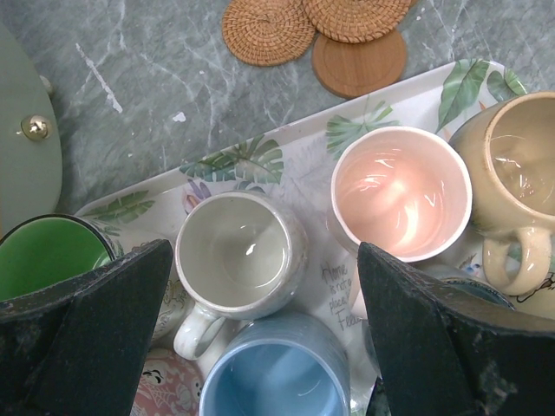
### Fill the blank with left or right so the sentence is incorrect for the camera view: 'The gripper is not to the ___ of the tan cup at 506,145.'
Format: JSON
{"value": "left"}

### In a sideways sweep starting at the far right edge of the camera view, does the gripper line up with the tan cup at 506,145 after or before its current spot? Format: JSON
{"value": "before"}

